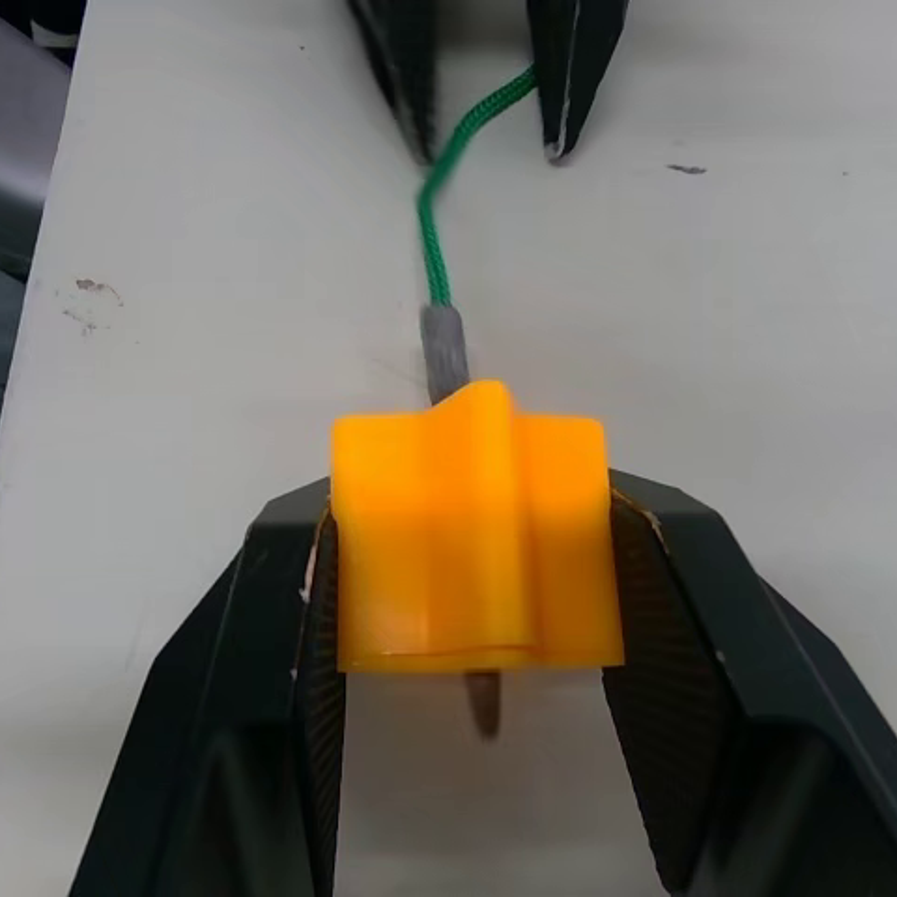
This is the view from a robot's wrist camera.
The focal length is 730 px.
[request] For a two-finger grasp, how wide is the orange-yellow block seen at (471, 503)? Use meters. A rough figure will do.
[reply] My estimate is 0.03 m.
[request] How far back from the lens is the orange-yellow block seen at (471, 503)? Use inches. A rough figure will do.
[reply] 3 in, roughly.
